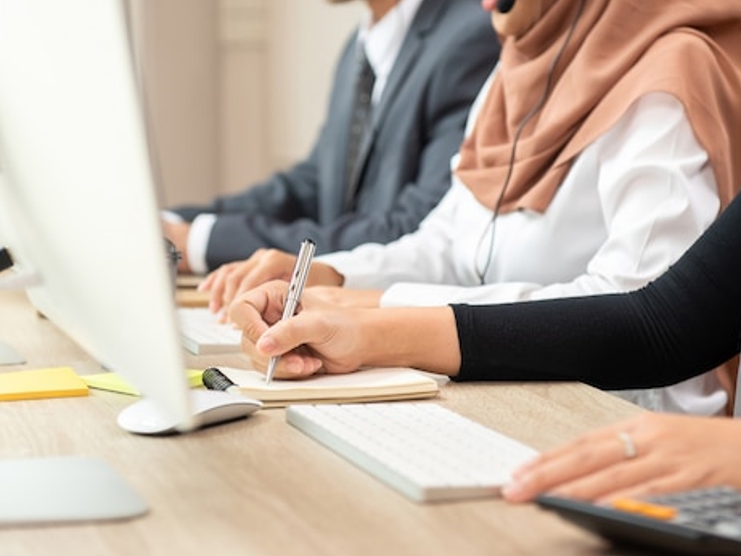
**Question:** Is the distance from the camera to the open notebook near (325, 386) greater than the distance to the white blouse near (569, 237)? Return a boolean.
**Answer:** false

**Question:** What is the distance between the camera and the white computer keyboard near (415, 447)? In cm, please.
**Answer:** 157.2 cm from the camera.

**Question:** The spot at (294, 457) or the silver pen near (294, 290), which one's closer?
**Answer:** The closer one is the spot at (294, 457).

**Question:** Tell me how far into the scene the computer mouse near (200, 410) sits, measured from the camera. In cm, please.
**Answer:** Looks like 163.7 cm.

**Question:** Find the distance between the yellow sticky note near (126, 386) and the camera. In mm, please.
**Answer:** Its depth is about 1789 mm.

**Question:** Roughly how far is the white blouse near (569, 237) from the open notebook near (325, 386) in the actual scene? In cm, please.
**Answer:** About 63.5 cm apart.

